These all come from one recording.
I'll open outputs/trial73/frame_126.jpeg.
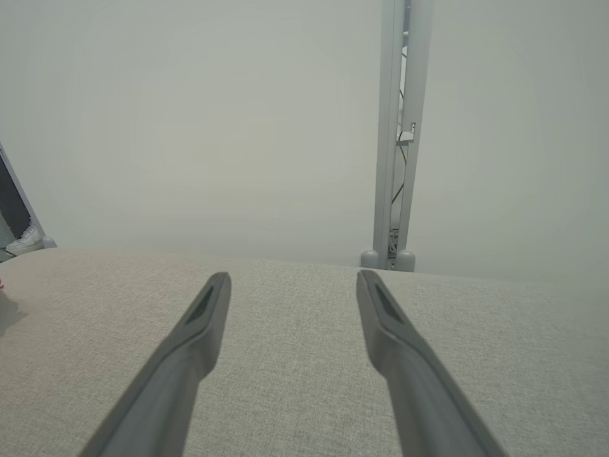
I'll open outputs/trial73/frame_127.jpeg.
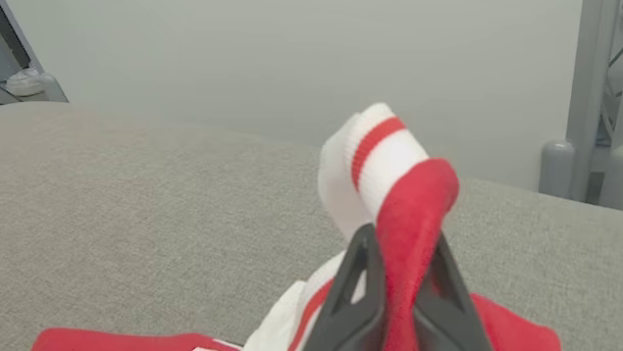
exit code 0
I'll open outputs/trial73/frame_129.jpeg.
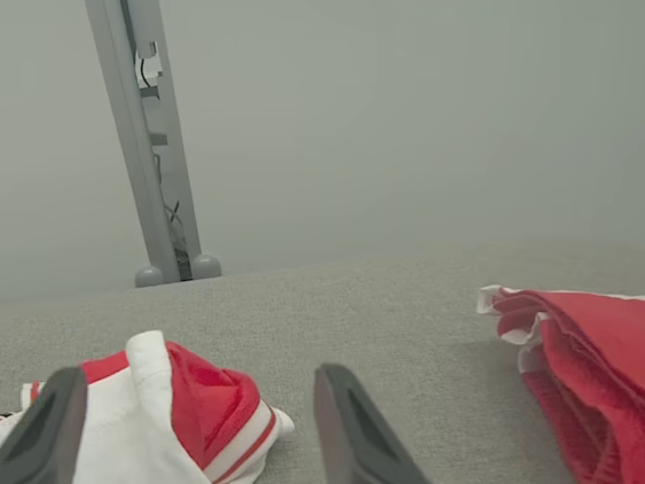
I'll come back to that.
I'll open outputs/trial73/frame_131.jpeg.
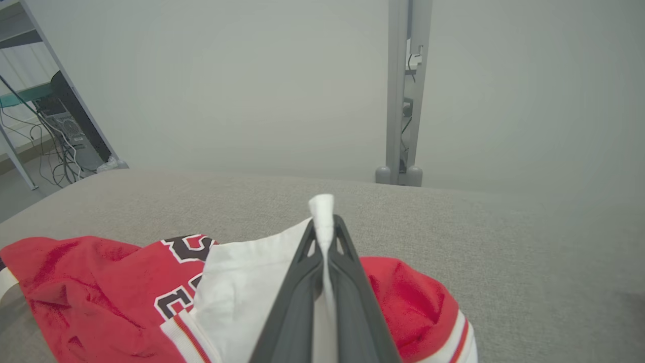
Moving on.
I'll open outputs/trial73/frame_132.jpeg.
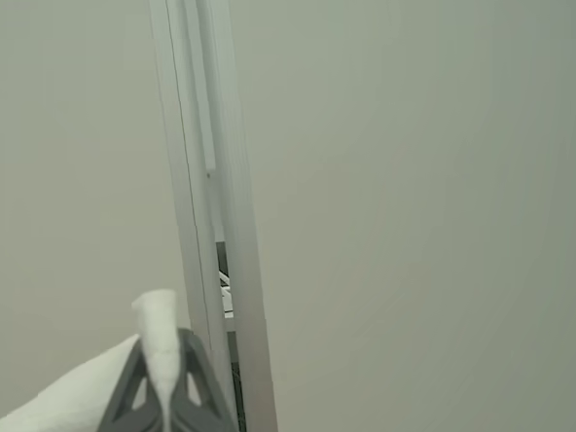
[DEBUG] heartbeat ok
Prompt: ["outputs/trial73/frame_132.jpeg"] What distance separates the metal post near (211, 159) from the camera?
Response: 499 mm

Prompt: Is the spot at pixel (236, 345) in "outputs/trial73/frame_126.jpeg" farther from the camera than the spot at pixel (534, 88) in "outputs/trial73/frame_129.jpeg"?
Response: No

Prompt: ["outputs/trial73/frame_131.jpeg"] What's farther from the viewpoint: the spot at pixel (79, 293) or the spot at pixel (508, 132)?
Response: The spot at pixel (508, 132)

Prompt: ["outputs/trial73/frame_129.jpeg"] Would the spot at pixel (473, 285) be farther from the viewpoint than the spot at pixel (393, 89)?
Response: No

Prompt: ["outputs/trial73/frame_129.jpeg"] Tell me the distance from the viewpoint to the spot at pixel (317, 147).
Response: 717 mm

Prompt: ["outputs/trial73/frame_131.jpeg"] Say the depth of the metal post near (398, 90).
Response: 555 mm

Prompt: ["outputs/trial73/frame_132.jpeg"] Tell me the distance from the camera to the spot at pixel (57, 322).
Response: 493 mm

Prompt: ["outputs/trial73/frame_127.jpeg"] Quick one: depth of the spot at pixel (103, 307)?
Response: 307 mm

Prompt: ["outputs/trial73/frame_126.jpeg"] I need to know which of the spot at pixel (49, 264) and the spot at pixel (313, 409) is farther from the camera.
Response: The spot at pixel (49, 264)

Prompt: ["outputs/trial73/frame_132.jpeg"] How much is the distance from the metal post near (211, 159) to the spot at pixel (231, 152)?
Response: 21 mm

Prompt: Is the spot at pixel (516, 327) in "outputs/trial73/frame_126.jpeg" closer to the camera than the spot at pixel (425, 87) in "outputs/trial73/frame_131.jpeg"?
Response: Yes

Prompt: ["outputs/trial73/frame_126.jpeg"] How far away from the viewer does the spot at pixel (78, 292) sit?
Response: 389 mm

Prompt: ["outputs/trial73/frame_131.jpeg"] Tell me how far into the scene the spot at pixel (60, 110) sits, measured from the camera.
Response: 1253 mm

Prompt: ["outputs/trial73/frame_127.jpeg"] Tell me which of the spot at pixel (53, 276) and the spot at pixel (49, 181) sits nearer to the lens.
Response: The spot at pixel (53, 276)

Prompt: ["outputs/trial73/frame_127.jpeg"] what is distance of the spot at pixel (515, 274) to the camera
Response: 267 mm

